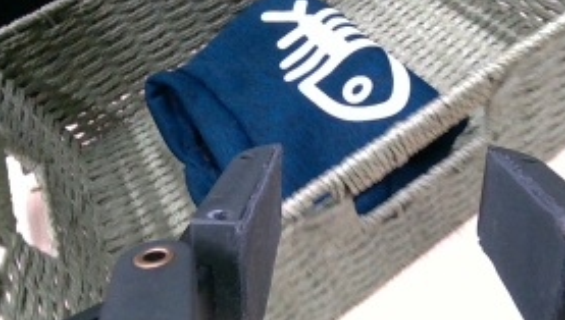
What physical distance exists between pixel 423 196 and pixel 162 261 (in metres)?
0.18

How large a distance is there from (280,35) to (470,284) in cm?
22.9

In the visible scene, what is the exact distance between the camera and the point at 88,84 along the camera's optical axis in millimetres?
375

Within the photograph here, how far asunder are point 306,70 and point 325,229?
154mm

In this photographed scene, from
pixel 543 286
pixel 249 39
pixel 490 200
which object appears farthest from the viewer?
pixel 249 39

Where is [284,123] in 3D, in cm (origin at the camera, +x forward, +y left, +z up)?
(30.1, -0.2, 2.5)

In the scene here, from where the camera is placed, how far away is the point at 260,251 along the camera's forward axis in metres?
0.08

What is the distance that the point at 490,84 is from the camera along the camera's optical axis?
18.9cm

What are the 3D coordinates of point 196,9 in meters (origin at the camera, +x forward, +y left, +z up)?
(0.377, 0.070, 0.126)

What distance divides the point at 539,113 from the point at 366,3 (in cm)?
23.9

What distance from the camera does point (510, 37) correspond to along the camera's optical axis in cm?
34.3

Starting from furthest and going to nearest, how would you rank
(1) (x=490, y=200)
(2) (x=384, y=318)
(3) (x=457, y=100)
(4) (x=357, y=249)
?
(2) (x=384, y=318), (4) (x=357, y=249), (3) (x=457, y=100), (1) (x=490, y=200)

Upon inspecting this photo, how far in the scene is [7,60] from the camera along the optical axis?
1.118 ft

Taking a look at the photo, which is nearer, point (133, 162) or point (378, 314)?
point (378, 314)

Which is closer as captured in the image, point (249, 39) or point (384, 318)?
point (384, 318)

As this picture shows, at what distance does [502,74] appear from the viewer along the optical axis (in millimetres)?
189

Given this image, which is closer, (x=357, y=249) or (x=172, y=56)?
(x=357, y=249)

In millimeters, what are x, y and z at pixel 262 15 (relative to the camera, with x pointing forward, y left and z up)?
(363, 16, 118)

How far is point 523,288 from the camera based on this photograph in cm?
7.8

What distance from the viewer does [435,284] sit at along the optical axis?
257 mm

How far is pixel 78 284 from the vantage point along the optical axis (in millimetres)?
266

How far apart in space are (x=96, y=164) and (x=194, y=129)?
0.12m

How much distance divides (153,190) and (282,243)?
19.6 centimetres
